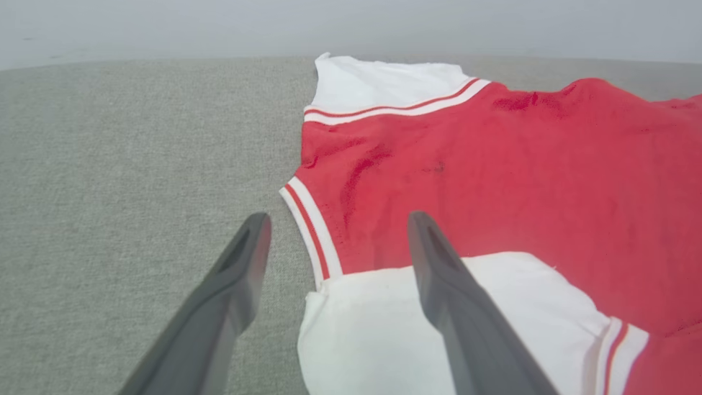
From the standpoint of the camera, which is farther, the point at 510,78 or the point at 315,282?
the point at 510,78

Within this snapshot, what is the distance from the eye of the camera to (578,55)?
602mm

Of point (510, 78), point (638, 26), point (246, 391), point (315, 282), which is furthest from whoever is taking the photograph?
point (638, 26)

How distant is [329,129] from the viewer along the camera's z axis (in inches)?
9.75

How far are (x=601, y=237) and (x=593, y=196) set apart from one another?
0.114ft

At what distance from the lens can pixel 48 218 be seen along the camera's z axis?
19.8 cm

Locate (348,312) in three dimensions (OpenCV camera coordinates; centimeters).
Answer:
(-0.1, 5.7, 17.4)

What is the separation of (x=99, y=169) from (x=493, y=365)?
0.825ft

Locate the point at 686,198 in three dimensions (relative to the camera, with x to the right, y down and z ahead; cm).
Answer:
(23.8, 0.0, 24.0)

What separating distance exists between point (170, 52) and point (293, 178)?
0.41 metres

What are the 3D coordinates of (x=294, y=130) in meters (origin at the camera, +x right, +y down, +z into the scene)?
(-0.041, -0.049, 0.260)

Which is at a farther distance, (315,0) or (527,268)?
(315,0)

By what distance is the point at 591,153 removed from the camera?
0.26 m

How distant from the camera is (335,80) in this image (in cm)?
30.8

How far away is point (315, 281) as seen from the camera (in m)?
0.18

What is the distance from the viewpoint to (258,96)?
29.0cm

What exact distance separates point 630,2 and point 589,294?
0.60 metres

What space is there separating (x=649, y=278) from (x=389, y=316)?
0.15 meters

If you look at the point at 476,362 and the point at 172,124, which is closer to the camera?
the point at 476,362

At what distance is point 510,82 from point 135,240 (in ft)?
1.09

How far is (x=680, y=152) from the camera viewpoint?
27.1 cm

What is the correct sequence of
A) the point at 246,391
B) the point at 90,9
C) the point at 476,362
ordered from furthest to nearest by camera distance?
the point at 90,9 > the point at 246,391 > the point at 476,362

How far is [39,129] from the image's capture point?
0.816ft
